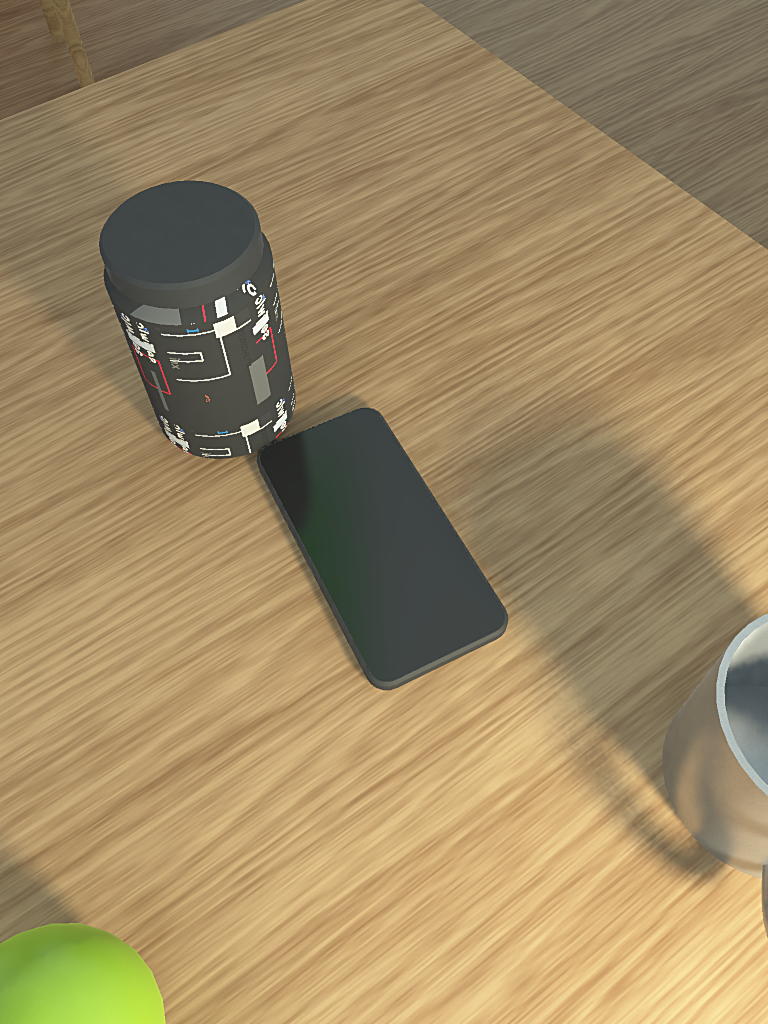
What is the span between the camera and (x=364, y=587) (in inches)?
17.12

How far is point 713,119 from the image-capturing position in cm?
171.9

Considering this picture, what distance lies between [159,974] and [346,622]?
6.59 inches

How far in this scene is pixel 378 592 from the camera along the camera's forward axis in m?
0.43

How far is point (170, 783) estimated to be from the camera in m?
0.39

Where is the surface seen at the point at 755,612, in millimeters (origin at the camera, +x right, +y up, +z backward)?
(183, -50, -432)

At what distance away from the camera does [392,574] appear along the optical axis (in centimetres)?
43.8

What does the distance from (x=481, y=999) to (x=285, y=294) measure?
0.41 m

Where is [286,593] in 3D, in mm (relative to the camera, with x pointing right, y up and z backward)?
(-49, -41, -443)

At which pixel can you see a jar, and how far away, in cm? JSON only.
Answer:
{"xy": [201, 315], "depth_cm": 39.4}

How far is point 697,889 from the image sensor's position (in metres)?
0.36

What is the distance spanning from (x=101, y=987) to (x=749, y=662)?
286 mm

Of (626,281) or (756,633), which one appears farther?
(626,281)

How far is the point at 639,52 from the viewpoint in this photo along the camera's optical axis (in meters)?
1.85

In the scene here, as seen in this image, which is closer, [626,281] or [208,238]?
[208,238]

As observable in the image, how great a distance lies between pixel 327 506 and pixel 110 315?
0.21 meters

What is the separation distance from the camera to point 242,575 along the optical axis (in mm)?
449

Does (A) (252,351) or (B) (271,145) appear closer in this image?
(A) (252,351)
